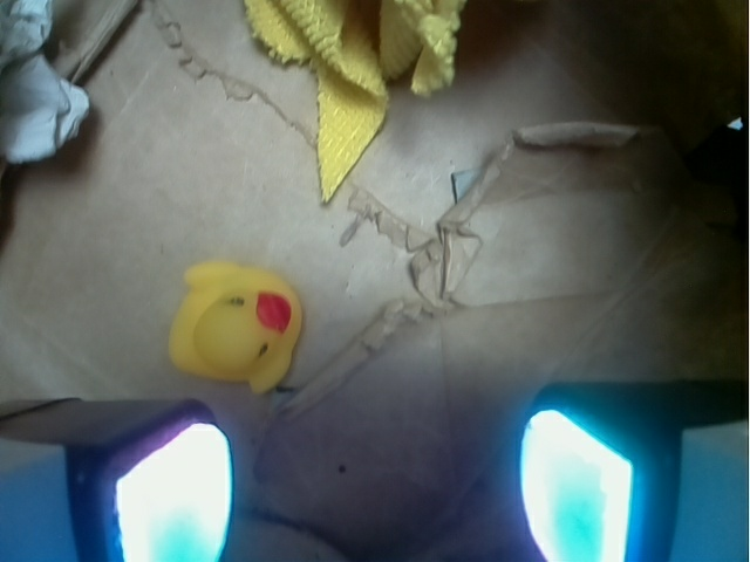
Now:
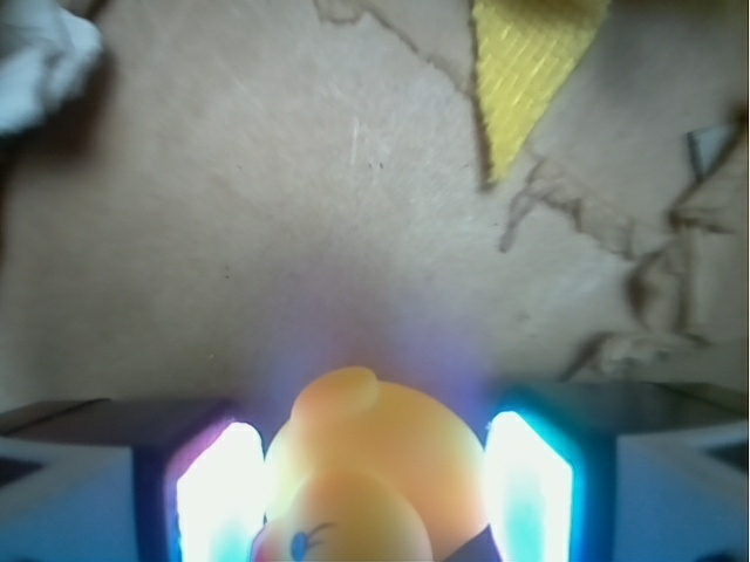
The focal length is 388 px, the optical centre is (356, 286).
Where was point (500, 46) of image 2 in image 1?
[332, 119]
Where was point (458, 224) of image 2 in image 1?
[306, 225]
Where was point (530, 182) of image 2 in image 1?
[350, 201]
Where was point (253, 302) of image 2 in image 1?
[178, 268]
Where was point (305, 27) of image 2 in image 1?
[217, 101]
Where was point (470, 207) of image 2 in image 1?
[314, 215]
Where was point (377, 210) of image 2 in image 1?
[257, 214]
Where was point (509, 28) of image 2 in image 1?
[338, 109]
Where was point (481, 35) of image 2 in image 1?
[321, 112]
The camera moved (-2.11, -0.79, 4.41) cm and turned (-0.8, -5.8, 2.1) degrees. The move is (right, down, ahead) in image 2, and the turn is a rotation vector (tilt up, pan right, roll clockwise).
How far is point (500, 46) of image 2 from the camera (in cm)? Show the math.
In image 1: (332, 119)
Lens distortion: too large to triangulate
Estimated depth: about 6.0 cm
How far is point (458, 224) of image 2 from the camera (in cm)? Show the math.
In image 1: (306, 225)
Lens distortion: small
Corrected for the turn = (306, 225) rotated by (0.8, 5.8, -2.1) degrees = (343, 221)
Shift in x = 343 - 458 = -115 px
Pixels from centre = 343 - 356 = -13 px
Depth = (focal length * move right - pixels from centre * move ahead) / shift = (388 * (-2.11) - (-13) * 4.41) / (-115) = (-818.68 - (-57.33)) / (-115) = -761.35 / (-115) = 6.6 cm
